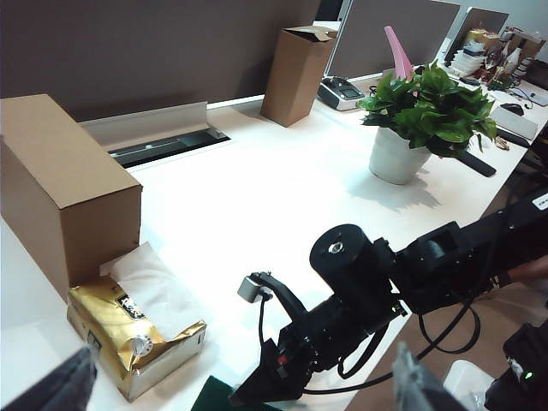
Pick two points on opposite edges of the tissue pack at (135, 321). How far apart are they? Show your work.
True size ≈ 13.7 cm
Endpoints: (103, 277), (172, 370)
Size in the image = sqrt((172 - 103)^2 + (370 - 277)^2) = 116 px
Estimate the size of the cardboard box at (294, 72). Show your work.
True size ≈ 26.0 cm
Endpoints: (277, 121), (311, 26)
Size in the image = sqrt((311 - 277)^2 + (121 - 26)^2) = 101 px
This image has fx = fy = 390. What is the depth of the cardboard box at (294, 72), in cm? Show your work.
Distance = focal length * true size / size in the image = 390 * 26.0 / 101 = 100.4 cm
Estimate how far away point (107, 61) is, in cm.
73.8
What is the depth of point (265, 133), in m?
1.04
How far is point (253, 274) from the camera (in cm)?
45.1
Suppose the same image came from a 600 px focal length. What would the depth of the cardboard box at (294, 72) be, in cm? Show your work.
Distance = focal length * true size / size in the image = 600 * 26.0 / 101 = 154.5 cm
